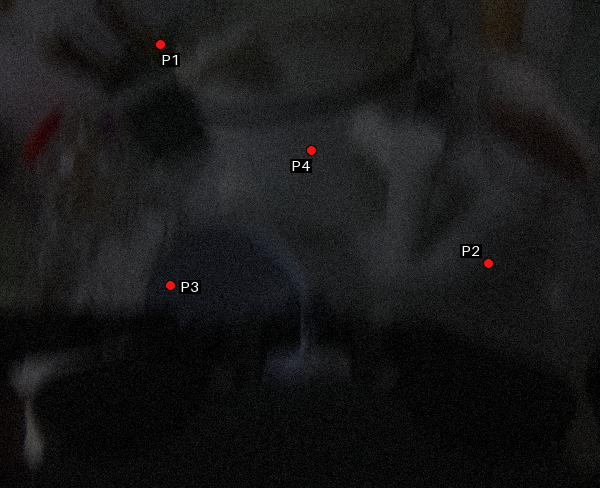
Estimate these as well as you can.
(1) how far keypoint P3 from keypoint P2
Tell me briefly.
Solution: ~0.247 metres
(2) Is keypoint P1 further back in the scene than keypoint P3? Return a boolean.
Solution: True
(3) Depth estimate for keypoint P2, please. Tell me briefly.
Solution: 0.197 metres.
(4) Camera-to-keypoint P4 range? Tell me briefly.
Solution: Maybe 0.156 metres.
